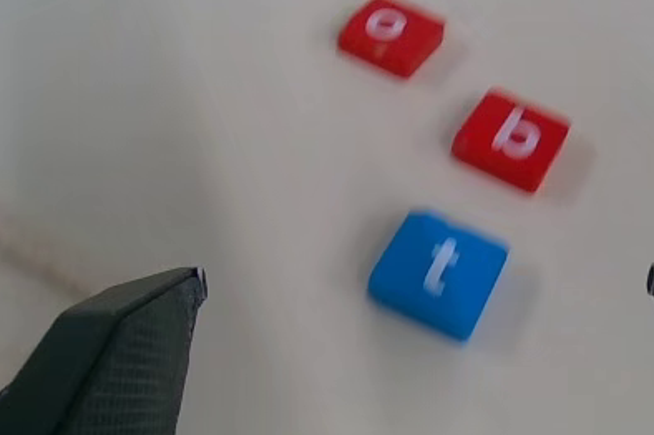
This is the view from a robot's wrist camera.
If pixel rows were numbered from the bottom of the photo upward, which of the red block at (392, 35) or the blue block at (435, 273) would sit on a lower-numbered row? The blue block.
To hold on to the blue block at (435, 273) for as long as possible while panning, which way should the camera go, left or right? Right.
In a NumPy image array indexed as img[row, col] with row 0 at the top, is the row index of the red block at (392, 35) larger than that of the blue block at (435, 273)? No.
